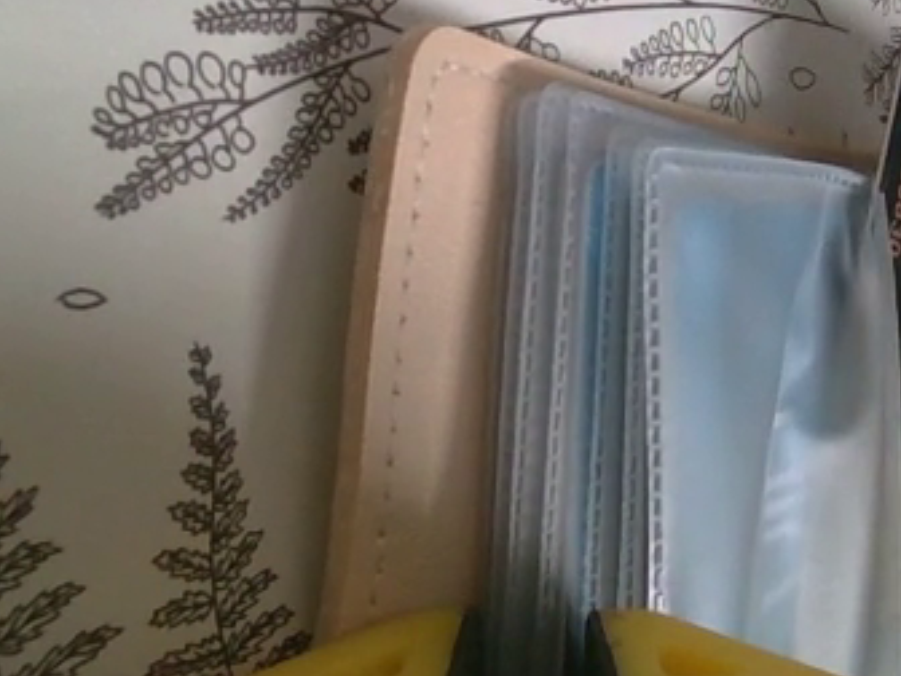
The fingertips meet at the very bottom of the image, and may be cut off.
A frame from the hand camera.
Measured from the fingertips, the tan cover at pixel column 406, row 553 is 1.5 cm away.
